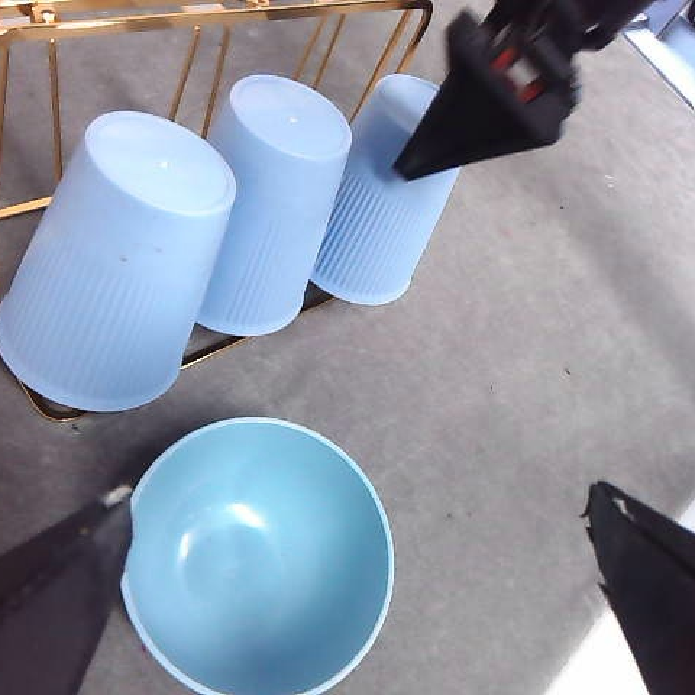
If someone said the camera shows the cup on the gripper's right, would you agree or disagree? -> disagree
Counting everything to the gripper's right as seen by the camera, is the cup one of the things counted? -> no
